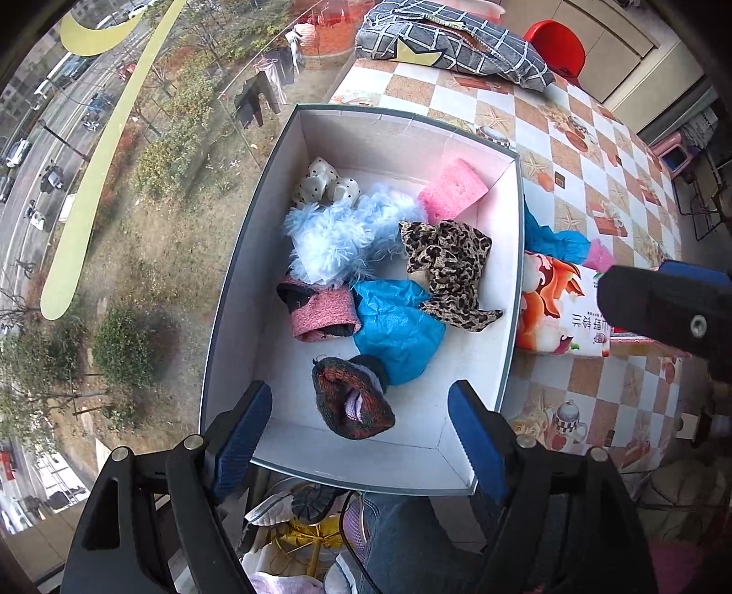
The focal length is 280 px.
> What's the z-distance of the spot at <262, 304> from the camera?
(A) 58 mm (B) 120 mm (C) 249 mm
C
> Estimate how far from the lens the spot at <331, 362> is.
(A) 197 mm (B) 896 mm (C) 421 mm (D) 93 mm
A
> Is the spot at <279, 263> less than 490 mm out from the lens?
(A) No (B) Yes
B
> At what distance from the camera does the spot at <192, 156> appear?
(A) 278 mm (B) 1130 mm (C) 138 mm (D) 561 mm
B
